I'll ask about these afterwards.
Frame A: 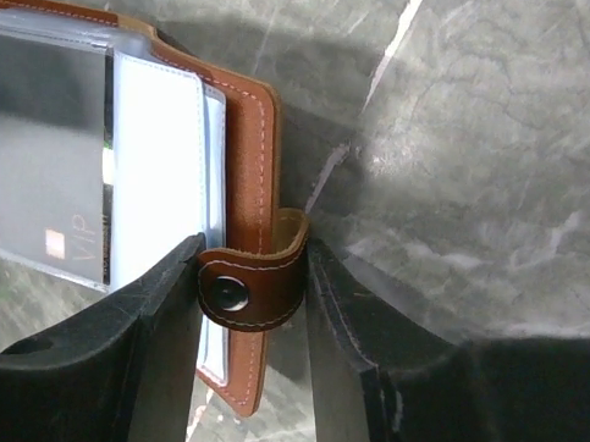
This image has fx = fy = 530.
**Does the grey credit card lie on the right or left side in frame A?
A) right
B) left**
B

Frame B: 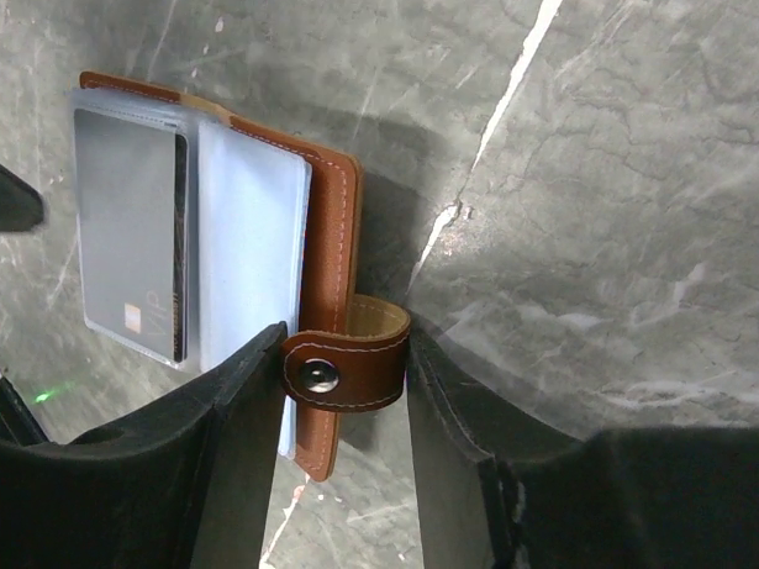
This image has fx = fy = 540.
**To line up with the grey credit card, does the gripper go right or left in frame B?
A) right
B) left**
B

